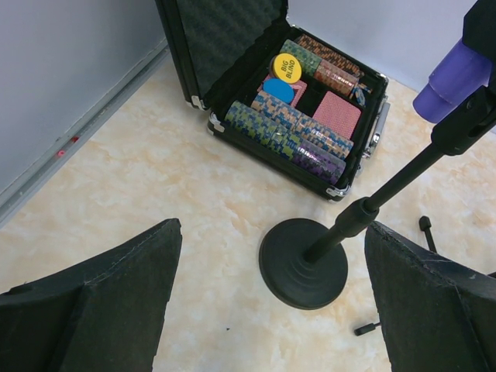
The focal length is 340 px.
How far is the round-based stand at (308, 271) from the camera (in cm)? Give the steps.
Physical size ≈ 10.8 cm
Edges: (273, 228), (333, 301)
Size in the image = sqrt((333 - 273)^2 + (301 - 228)^2) = 94 px
Distance = focal length * physical size / size in the image = 340 * 10.8 / 94 = 39.1 cm
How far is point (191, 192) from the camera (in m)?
0.408
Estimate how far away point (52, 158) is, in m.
0.397
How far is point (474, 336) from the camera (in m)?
0.067
